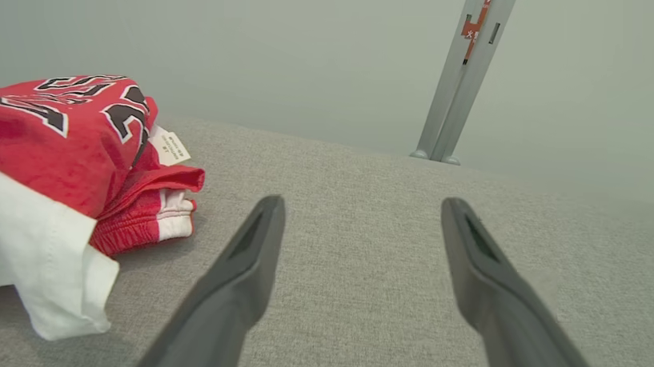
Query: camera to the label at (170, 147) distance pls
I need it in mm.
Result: approximately 316 millimetres
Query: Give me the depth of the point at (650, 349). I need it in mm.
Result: approximately 254 millimetres
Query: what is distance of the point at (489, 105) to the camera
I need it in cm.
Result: approximately 72.1 centimetres
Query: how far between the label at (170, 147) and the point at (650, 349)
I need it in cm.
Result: approximately 38.3 centimetres
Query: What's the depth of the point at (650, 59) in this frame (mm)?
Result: approximately 658 millimetres
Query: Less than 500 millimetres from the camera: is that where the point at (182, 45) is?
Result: nope
